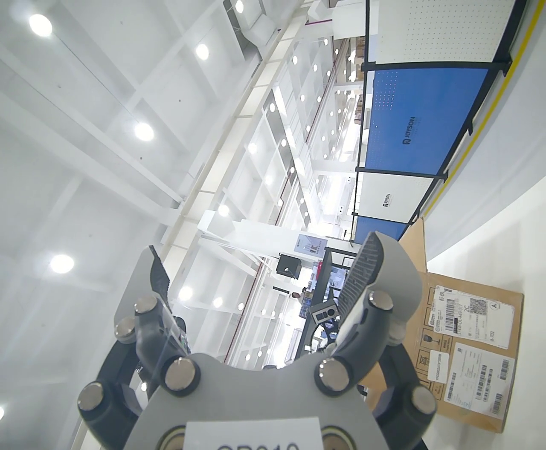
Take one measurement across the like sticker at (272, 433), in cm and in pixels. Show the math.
Real size ≈ 3.3 cm
Edges: (185, 433), (320, 433)
Apparent size = 320 − 185 = 135 px
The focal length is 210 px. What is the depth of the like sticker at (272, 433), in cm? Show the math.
Depth = focal length × real size / apparent size = 210 × 3.3 / 135 = 5.1 cm
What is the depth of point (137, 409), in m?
0.067
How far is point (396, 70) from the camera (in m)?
1.820
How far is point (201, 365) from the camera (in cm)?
6.1
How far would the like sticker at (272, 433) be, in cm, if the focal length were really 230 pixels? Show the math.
Depth = focal length × real size / apparent size = 230 × 3.3 / 135 = 5.6 cm
